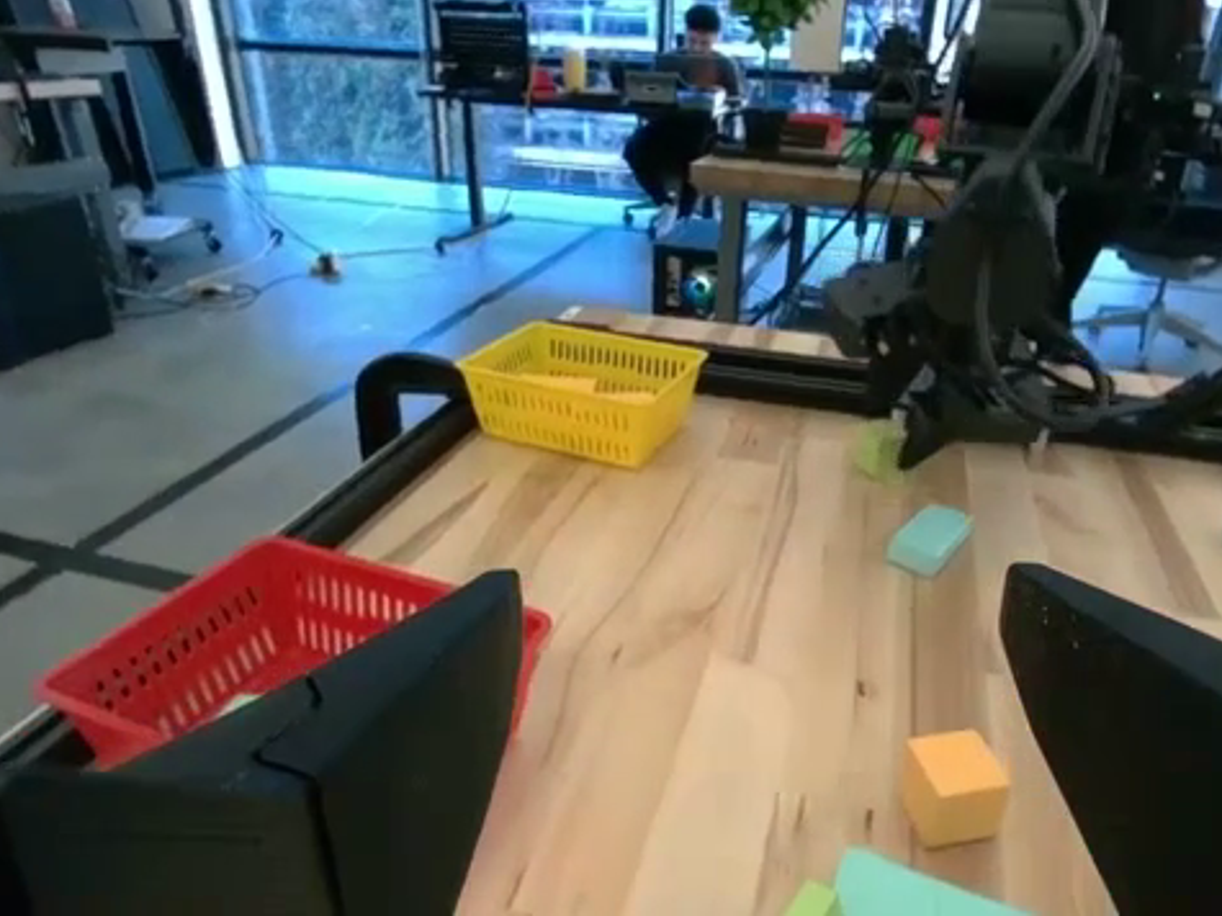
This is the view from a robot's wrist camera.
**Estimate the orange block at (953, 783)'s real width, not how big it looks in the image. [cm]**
3.9

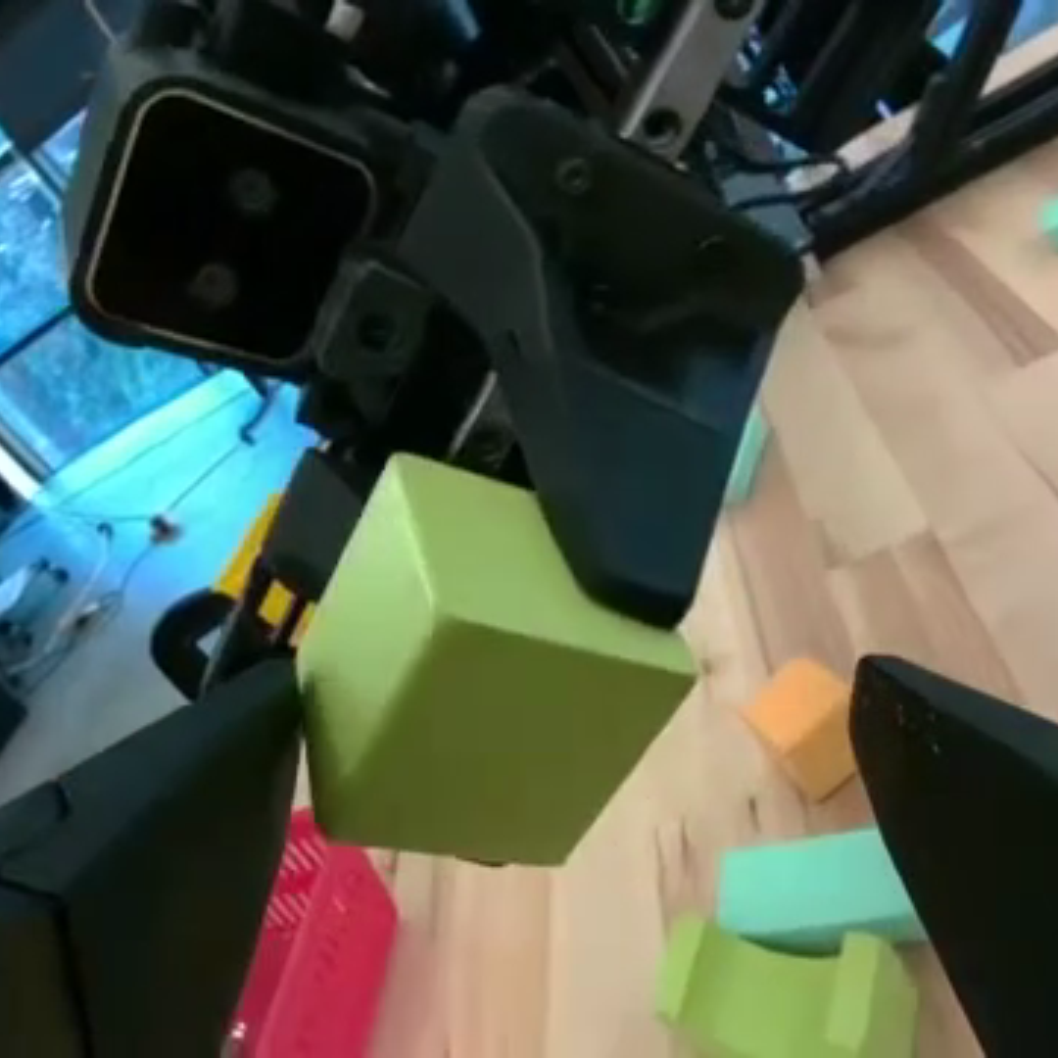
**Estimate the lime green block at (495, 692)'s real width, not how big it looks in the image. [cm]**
4.0

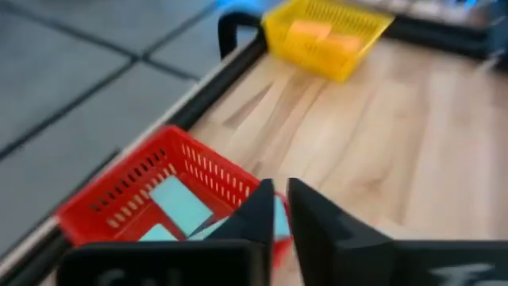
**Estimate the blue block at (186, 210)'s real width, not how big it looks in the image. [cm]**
2.8

